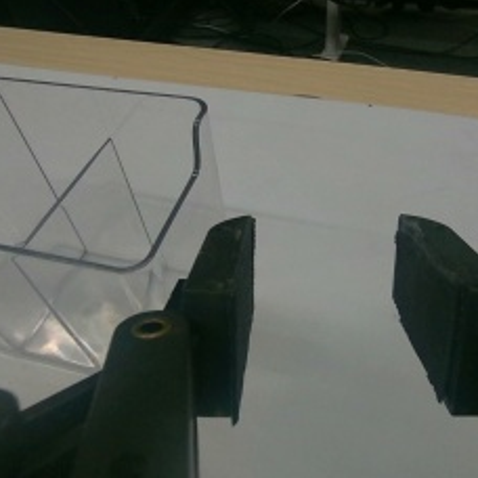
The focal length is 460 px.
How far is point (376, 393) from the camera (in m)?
0.183
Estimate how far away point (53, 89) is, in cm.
17.5
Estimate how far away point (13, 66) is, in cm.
38.5
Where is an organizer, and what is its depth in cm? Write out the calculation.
Pixel: (38, 183)
Edges: (12, 350), (40, 83)
Size in the image = √((40 - 12)² + (350 - 83)²) = 268 px
True size ≈ 11.4 cm
Depth = focal length · true size / size in the image = 460 · 11.4 / 268 = 19.6 cm
